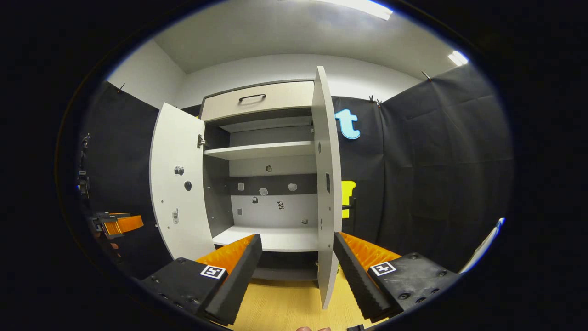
Input: is the spot at [335, 81] behind the spot at [420, 193] depth-wise
Output: Yep.
Input: What's the range from the camera to the spot at [279, 71]? Round it.
Output: 1.12 m.
Input: Estimate the camera's range to the spot at [203, 167]. Round it.
Output: 0.52 m.
Input: Quick check: how far is the spot at [306, 128] from the spot at [279, 71]? Round it.
Output: 0.90 m.
Input: how far behind the spot at [256, 101], depth-wise, is the spot at [408, 97]? Round it.
Output: 0.23 m.
Input: From the camera, how far is the spot at [306, 128]? Round it.
Output: 0.78 m.
Input: Estimate the true distance between the spot at [420, 193] and the spot at [335, 81]. Round it.
Output: 1.26 m.
